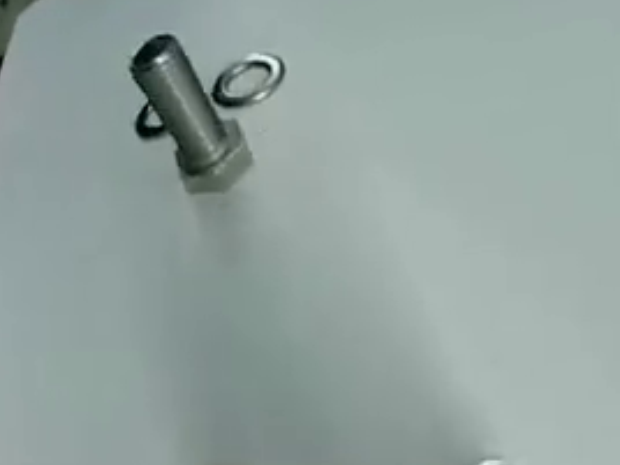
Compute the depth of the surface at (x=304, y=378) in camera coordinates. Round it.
That's 16 cm.

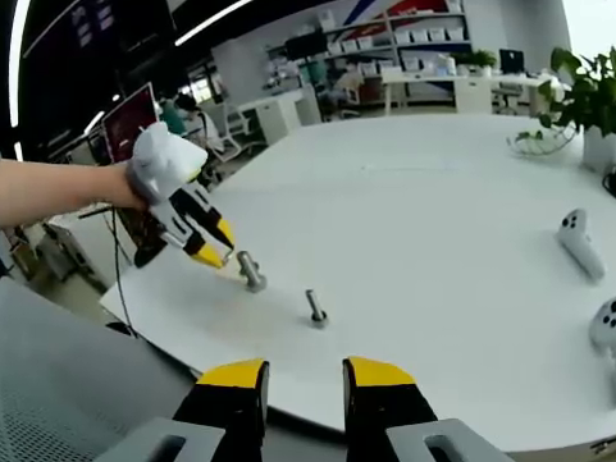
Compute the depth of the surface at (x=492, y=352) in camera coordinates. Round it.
That's 22 cm.

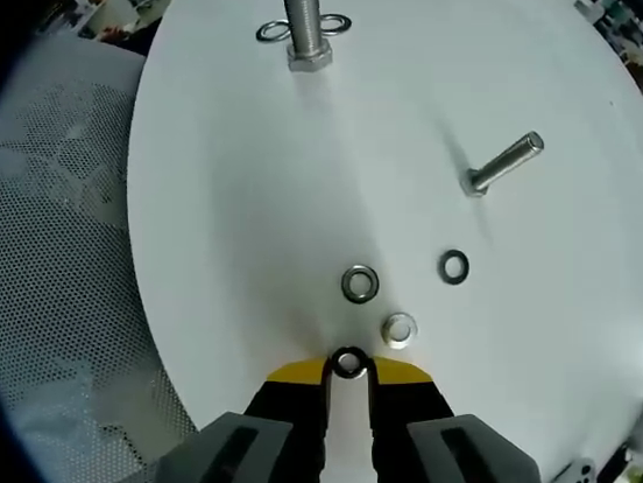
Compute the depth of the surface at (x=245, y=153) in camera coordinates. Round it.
That's 14 cm.

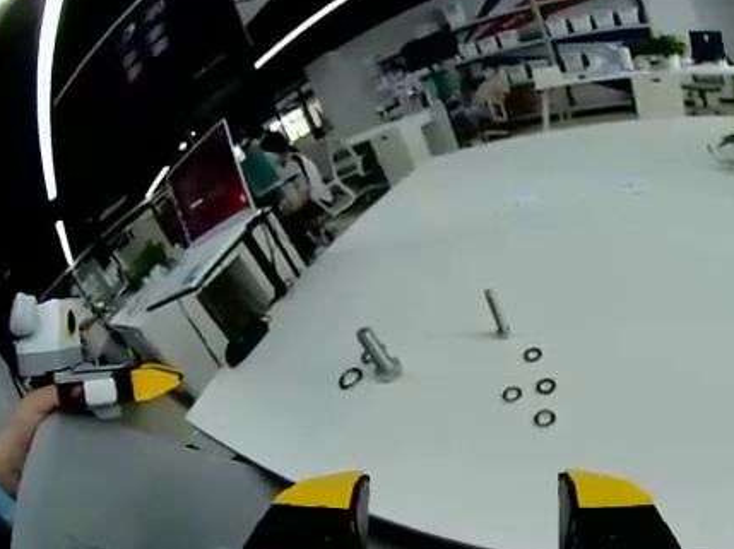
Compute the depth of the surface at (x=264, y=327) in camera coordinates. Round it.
That's 70 cm.

